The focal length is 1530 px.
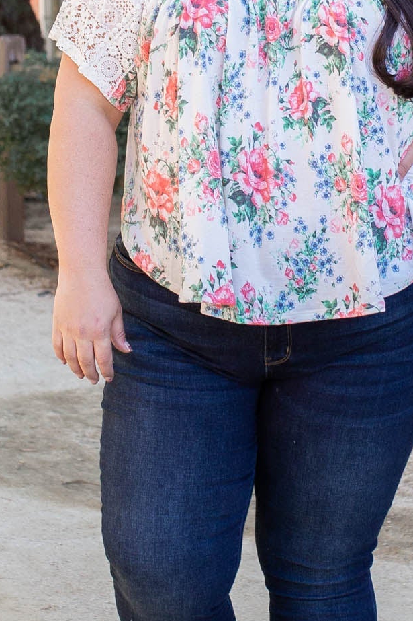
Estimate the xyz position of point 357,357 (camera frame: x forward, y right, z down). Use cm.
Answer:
(206, 20, 6)

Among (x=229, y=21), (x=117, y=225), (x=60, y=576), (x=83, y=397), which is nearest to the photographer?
(x=229, y=21)

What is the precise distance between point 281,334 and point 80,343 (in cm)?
27

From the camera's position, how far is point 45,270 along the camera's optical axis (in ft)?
22.7

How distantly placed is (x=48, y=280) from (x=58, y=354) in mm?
4702

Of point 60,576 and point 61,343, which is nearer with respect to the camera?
point 61,343

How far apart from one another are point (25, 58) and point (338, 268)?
544cm

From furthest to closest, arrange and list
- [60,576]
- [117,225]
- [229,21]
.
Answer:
[117,225] → [60,576] → [229,21]

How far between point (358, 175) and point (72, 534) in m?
2.01

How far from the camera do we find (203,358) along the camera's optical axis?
2.06 metres

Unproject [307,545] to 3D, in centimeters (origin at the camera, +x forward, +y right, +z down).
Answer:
(209, 14, 32)

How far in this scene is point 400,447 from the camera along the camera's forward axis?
2.11m

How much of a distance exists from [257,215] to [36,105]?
183 inches

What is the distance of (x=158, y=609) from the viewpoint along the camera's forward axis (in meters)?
2.08

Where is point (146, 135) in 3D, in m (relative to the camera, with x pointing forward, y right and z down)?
(2.05, -0.08, -0.23)

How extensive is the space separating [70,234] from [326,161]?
37cm

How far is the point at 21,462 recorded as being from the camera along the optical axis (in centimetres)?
435

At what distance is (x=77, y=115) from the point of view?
2.08m

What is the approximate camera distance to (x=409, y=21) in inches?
79.5

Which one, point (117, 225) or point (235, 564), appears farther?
point (117, 225)

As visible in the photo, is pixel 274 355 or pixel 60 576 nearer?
pixel 274 355

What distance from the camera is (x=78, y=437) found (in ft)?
15.0

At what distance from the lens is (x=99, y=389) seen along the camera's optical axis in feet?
16.6
